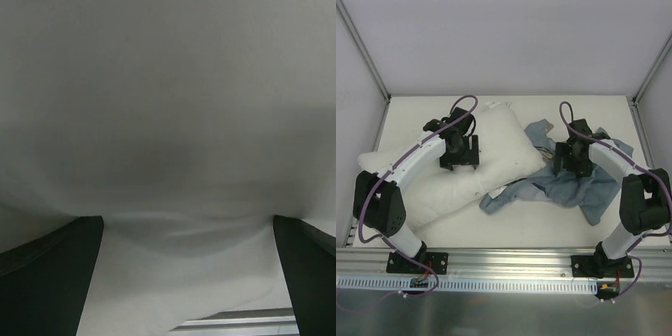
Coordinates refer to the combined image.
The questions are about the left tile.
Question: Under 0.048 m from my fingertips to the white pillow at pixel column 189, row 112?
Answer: no

